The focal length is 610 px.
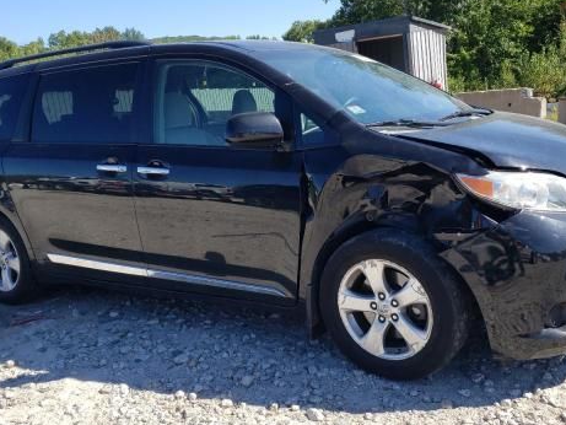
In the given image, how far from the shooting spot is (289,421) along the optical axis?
2.93 meters

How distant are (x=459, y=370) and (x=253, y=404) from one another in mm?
1092

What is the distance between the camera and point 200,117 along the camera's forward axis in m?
3.78

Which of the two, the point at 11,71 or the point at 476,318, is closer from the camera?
the point at 476,318

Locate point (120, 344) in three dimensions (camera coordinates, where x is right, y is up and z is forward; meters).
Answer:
(-1.05, -0.85, 3.98)

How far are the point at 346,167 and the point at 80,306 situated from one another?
2.70m

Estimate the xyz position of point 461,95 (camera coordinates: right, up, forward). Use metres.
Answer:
(3.60, 2.37, 12.33)

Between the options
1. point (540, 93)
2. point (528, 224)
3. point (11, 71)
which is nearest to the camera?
point (528, 224)

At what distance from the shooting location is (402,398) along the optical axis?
301 cm

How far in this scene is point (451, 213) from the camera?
283 cm

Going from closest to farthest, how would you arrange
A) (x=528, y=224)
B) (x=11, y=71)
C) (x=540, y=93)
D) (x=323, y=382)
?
(x=528, y=224) < (x=323, y=382) < (x=11, y=71) < (x=540, y=93)

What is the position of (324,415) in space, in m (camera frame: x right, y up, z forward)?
(0.20, -0.97, 2.94)

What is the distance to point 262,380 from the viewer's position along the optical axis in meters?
3.35

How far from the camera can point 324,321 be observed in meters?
3.30

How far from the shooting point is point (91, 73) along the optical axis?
4253mm

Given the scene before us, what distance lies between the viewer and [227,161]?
3494 mm

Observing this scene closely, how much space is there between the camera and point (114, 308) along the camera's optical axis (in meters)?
4.63

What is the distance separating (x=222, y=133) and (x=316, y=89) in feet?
2.03

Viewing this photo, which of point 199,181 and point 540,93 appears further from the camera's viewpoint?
point 540,93

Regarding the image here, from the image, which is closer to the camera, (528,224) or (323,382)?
(528,224)

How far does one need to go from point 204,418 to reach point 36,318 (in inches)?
85.1

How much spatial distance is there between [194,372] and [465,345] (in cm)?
154

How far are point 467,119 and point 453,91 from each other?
1479 centimetres
